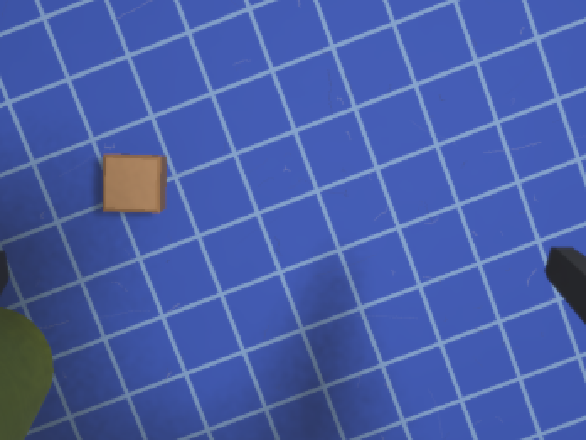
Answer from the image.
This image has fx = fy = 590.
Q1. Taking depth into account, what's the distance between the cube at (133, 182) and the surface at (69, 127)?
A1. roughly 38mm

Q2. How far is the surface at (69, 127) from me, looking through this camera?
A2. roughly 205mm

Q3. The surface at (110, 292) is how far from the surface at (130, 225)?
A3. roughly 26mm

Q4. Guess how far the cube at (133, 182) is from the lens.
A4. roughly 191mm

Q5. What's the depth of the surface at (359, 140) in this frame?
A5. roughly 216mm

Q6. Checking: how far is the surface at (438, 206) from the surface at (359, 140)?
A6. roughly 38mm

Q7. How far is the surface at (438, 206) from me, looking through this camera?
A7. roughly 221mm

Q8. What's the depth of the surface at (544, 19) in this frame?
A8. roughly 217mm

